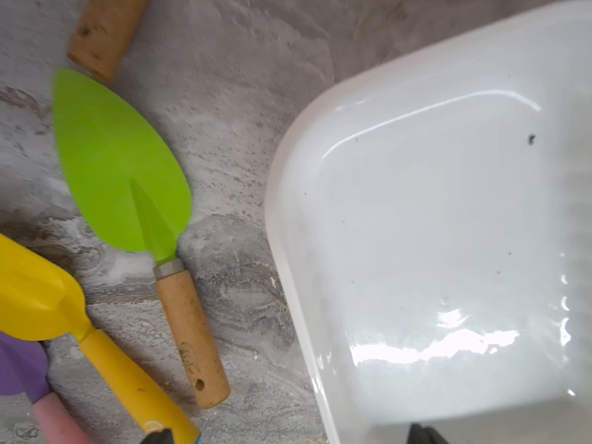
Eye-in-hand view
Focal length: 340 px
(1) If the green shovel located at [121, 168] were slid right in the camera's view with the gripper held still, would the two get closer?
Solution: yes
(2) If pixel rows were numbered from the bottom of the photo upward, which of the yellow handle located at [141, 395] or the green shovel would sit on a lower-numbered row?
Solution: the yellow handle
